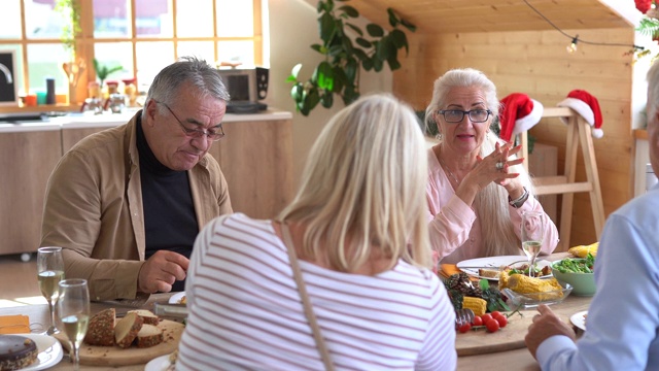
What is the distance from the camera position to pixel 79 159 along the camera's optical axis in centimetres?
259

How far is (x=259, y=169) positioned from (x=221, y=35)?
47.1 inches

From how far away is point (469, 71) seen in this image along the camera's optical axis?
9.78 ft

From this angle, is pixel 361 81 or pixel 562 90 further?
pixel 361 81

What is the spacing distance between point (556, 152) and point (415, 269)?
3722mm

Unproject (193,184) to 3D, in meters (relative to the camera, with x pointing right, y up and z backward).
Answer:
(-0.42, 0.00, -2.81)

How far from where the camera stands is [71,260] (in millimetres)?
2447

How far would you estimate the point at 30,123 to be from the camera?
5.29 m

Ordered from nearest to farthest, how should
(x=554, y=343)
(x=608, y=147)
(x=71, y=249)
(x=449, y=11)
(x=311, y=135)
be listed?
(x=554, y=343), (x=71, y=249), (x=608, y=147), (x=449, y=11), (x=311, y=135)

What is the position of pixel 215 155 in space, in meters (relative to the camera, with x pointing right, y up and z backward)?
(-0.70, 0.19, -5.61)

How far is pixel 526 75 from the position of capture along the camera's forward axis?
5.33 metres

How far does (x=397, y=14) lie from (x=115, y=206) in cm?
402

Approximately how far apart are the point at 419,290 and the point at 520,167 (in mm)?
1569

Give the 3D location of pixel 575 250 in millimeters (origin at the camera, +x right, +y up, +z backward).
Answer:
(703, -187, -2605)

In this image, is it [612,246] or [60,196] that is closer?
[612,246]

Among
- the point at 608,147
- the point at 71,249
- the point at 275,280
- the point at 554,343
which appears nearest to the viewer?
the point at 275,280

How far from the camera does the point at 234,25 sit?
6.44m

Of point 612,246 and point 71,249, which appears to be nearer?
point 612,246

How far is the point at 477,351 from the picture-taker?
1.92 meters

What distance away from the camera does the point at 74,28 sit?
593 cm

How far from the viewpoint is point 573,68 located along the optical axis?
4.94 meters

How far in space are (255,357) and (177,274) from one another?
0.84 meters

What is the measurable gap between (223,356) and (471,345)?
665 millimetres
